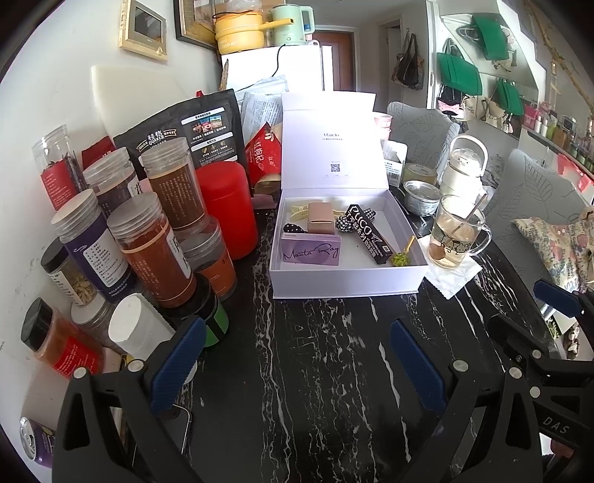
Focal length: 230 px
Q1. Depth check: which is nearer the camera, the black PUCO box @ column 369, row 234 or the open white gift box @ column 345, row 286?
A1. open white gift box

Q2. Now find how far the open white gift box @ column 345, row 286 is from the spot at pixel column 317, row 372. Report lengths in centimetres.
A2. 12.1

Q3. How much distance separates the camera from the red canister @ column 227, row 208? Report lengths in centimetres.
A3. 31.7

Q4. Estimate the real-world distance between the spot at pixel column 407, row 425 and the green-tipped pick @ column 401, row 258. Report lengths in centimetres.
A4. 24.2

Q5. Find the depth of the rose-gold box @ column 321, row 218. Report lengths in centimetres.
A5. 36.1

